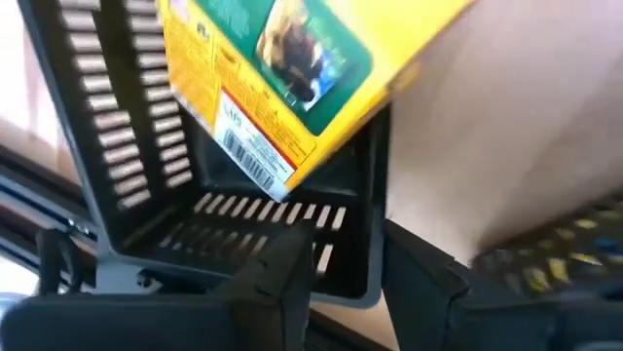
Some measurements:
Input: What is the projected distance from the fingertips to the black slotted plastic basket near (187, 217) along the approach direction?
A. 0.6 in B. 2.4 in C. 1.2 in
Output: C. 1.2 in
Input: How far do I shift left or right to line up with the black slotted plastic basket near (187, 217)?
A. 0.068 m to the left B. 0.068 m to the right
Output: A. 0.068 m to the left
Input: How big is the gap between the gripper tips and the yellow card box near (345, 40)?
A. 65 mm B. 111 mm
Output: A. 65 mm
